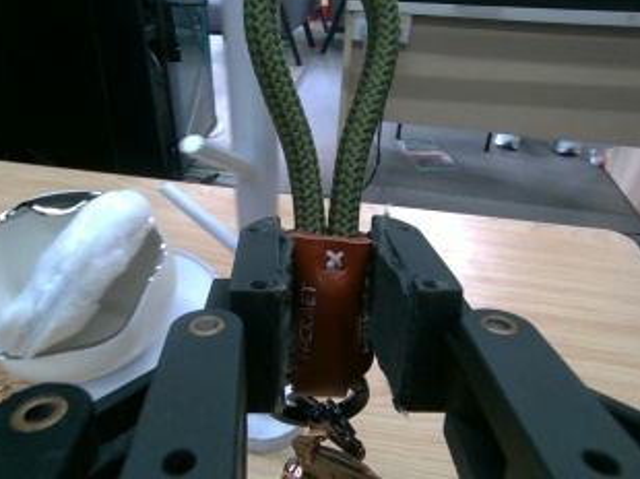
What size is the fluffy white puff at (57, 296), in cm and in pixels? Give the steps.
True size ≈ 11.2 cm
Edges: (13, 355), (137, 193)
Size in the image = √((137 − 13)² + (355 − 193)²) = 204 px
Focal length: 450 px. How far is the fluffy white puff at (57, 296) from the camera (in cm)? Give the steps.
Depth = focal length × true size / size in the image = 450 × 11.2 / 204 = 24.7 cm
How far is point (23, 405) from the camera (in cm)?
5.5
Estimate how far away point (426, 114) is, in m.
1.501
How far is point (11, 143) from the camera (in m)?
1.329
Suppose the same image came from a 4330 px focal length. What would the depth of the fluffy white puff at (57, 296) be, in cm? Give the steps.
Depth = focal length × true size / size in the image = 4330 × 11.2 / 204 = 237.7 cm
